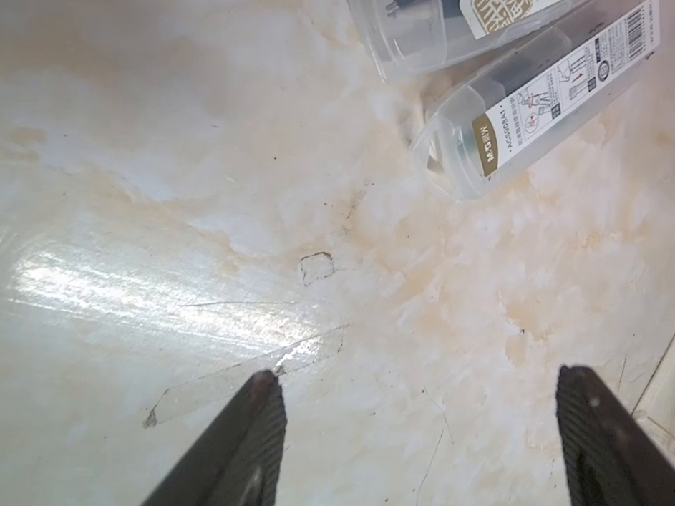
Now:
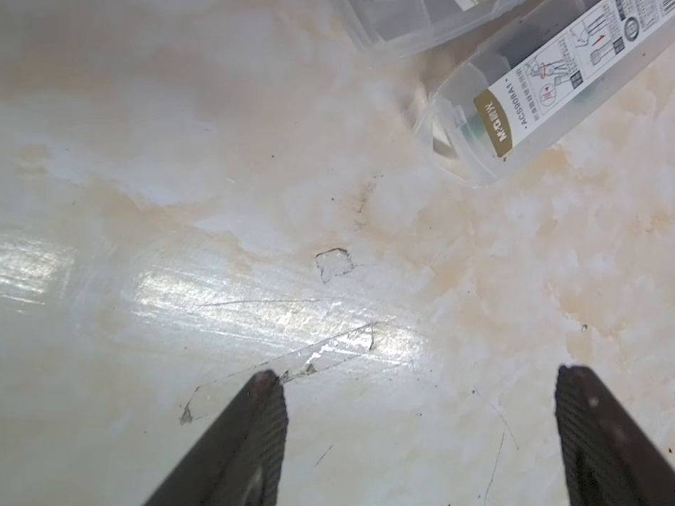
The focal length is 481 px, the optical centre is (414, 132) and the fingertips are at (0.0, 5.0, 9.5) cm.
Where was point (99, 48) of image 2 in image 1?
[114, 31]
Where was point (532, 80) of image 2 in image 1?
[522, 108]
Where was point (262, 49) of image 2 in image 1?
[280, 51]
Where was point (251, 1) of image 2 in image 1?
[277, 2]
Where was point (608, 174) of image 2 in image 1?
[559, 195]
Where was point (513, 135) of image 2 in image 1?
[499, 156]
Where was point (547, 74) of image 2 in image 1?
[534, 103]
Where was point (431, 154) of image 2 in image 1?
[424, 168]
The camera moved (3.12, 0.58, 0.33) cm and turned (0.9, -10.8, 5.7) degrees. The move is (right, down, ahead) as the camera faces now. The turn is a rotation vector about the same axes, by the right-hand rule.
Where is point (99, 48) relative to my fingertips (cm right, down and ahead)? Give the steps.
In image 1: (114, 31)
Lens distortion: small
With the camera's turn undone = (114, 31) rotated by (-0.9, 10.8, -5.7) degrees = (221, 71)
Disparity in x = 221 - 99 = 122 px
Pixels from centre = 221 - 414 = -193 px
Depth = (focal length * move right - pixels from centre * move ahead) / disparity = (481 * 3.12 - (-193) * 0.33) / 122 = (1500.72 - (-63.69)) / 122 = 1564.41 / 122 = 12.8 cm
Right of the camera = (x - centre x) * depth / focal length = (99 - 414) * 12.8 / 481 = -8.4 cm
Down from the camera = (y - centre y) * depth / focal length = (48 - 132) * 12.8 / 481 = -2.2 cm
Offset = (right, down, depth) - fingertips = (-8.4, -2.2, 12.8) - (0.0, 5.0, 9.5) = (-8.4, -7.2, 3.3) cm
Between the fingers? no
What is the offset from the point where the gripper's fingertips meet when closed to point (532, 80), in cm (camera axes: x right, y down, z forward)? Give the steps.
In image 1: (522, 108)
Lens distortion: small
With the camera's turn undone = (522, 108) rotated by (-0.9, 10.8, -5.7) degrees = (620, 98)
Disparity in x = 620 - 532 = 88 px
Pixels from centre = 620 - 414 = 206 px
Depth = (focal length * move right - pixels from centre * move ahead) / disparity = (481 * 3.12 - 206 * 0.33) / 88 = (1500.72 - 67.98) / 88 = 1432.74 / 88 = 16.3 cm
Right of the camera: about 4.0 cm
Down from the camera: about -1.6 cm
Offset = (right, down, depth) - fingertips = (4.0, -1.6, 16.3) - (0.0, 5.0, 9.5) = (4.0, -6.6, 6.8) cm
Between the fingers? no
